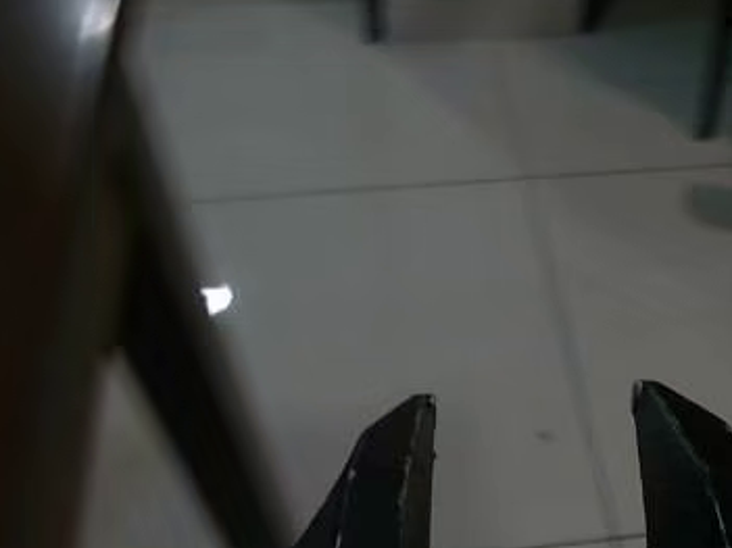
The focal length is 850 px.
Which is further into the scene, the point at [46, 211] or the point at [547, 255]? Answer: the point at [547, 255]
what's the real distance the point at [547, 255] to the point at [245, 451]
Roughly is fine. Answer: about 675 mm
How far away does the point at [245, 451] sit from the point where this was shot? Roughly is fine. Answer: about 506 mm
